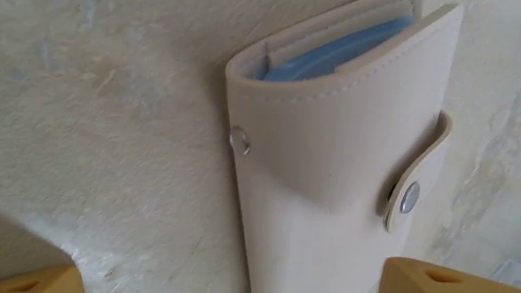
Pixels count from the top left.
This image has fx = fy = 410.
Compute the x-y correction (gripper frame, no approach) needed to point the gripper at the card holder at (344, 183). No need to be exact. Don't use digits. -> three centimetres to the right and one centimetre up
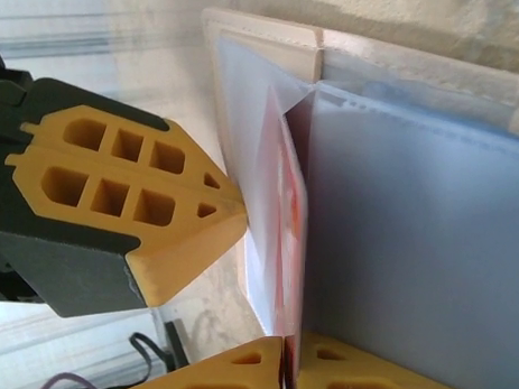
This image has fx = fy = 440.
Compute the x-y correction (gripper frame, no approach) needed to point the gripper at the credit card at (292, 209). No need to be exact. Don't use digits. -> zero centimetres to the left and three centimetres up
